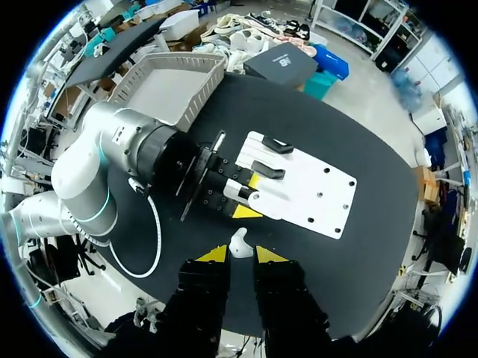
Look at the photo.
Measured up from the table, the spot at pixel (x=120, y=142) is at 19 cm.
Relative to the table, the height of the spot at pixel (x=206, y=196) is 14 cm.
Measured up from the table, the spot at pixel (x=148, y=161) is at 22 cm.
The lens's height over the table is 34 cm.
